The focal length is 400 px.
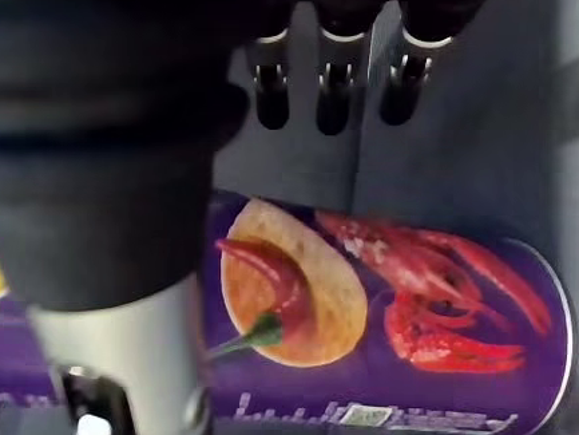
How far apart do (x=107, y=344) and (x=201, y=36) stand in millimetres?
45

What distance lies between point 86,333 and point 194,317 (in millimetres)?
17

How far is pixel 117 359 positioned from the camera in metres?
0.06

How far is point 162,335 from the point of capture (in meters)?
0.06

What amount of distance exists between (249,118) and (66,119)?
0.27 meters

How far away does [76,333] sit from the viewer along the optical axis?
0.06m

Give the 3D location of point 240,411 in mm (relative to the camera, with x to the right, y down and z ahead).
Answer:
(-11, 41, 86)

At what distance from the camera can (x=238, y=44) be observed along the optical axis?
54mm

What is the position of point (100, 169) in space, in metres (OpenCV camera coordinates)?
(-0.022, -0.006, 0.045)

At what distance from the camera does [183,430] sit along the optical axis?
0.237ft

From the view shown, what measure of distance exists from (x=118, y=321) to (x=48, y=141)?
0.091ft

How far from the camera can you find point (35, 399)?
79 mm

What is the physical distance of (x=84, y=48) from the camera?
40 millimetres

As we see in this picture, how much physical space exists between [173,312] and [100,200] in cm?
2.3

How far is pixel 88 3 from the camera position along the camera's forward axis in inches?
1.51

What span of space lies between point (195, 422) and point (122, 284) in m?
0.03

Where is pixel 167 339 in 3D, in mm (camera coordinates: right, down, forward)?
(-19, 19, 63)

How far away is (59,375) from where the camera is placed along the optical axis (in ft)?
0.21
